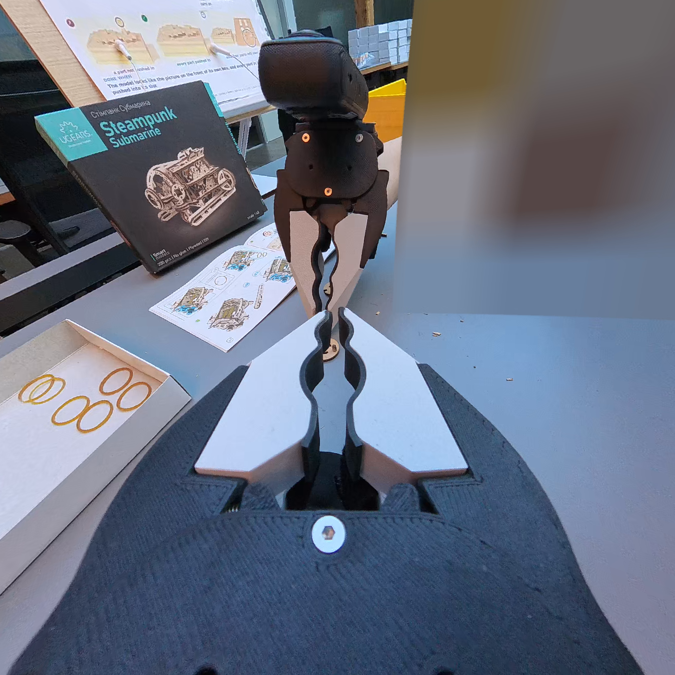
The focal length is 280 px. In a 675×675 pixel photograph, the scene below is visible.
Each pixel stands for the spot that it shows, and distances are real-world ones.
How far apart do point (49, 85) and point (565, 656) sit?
1.395 meters

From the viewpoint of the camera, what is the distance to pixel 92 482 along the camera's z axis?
182mm

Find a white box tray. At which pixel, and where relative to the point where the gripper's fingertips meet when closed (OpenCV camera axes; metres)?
(120, 456), offset (-0.147, 0.096, 0.041)

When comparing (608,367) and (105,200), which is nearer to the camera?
(608,367)

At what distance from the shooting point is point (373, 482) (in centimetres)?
7.6

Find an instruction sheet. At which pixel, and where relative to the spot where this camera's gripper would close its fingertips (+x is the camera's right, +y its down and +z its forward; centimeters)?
(226, 292), offset (-13.0, -3.9, 18.0)

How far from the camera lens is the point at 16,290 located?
409mm

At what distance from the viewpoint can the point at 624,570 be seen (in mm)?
132

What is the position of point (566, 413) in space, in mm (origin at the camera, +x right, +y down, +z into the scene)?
(150, 50, 185)

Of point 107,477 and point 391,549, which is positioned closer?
point 391,549

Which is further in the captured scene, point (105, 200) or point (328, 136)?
point (105, 200)

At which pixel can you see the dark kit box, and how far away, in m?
[153, 171], 0.346 m

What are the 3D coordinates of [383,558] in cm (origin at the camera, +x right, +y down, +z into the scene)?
(0.8, 3.7, 4.7)

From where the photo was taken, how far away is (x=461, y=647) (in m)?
0.039

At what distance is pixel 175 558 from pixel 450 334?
9.35 inches

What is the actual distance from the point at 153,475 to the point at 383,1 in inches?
279.94

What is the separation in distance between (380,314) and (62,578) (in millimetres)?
277

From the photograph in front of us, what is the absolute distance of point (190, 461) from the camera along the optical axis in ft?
0.218

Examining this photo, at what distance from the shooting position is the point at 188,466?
0.066 m

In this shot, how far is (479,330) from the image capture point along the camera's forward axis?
244 millimetres
